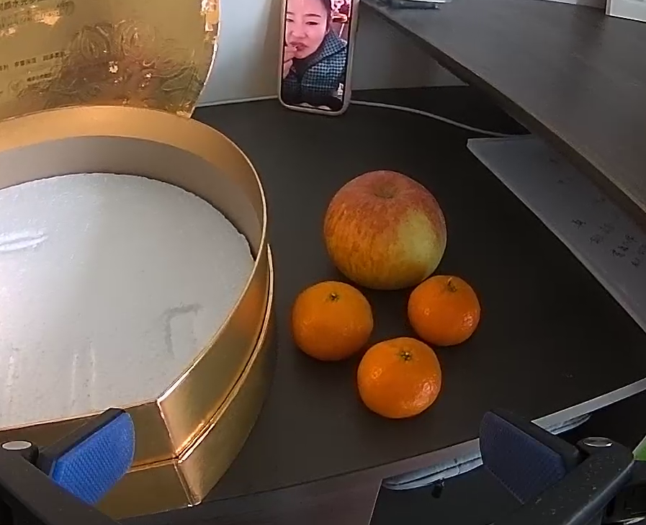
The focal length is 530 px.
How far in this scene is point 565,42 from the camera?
451mm

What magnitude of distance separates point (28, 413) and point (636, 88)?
1.605 ft

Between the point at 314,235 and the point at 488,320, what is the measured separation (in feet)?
0.486

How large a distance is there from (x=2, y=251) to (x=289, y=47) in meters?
0.368

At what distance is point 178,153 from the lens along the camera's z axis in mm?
407

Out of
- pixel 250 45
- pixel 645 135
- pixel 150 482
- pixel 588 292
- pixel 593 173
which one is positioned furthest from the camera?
pixel 250 45

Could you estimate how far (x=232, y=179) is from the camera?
1.188 ft

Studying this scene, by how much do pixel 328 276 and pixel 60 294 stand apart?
188 millimetres

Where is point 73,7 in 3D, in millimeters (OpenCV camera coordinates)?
(-223, -231, 404)

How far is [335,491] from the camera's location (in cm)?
26.8

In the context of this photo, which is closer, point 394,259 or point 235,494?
point 235,494

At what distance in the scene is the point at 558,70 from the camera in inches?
14.60

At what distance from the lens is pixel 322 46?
1.795ft

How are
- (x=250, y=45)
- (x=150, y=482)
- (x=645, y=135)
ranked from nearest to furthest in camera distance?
(x=150, y=482) → (x=645, y=135) → (x=250, y=45)

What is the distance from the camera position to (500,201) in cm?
46.1

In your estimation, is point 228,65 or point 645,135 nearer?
point 645,135

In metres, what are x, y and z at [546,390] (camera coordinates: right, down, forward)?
(0.138, 0.078, 0.303)

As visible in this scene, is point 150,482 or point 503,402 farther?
point 503,402

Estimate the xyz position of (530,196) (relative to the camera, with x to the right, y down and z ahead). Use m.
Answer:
(0.192, -0.061, 0.467)

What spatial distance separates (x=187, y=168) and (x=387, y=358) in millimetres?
230

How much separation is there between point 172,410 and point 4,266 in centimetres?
24.2

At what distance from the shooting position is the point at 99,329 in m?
0.312

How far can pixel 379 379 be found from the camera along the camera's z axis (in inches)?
10.91
